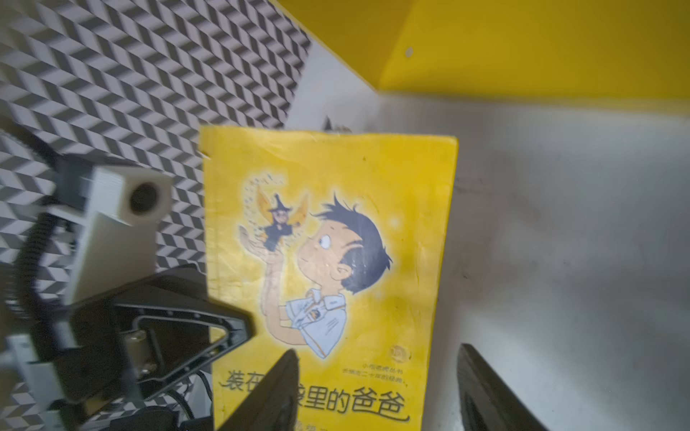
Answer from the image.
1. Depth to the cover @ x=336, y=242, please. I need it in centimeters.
approx. 12.8 cm
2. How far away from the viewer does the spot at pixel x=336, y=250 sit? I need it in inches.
approx. 5.1 in
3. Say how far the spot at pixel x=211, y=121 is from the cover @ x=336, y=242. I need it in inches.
approx. 20.6 in
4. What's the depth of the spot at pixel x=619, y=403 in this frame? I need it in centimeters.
approx. 9.9 cm
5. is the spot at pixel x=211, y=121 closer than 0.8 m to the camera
yes
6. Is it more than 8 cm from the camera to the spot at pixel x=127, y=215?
yes
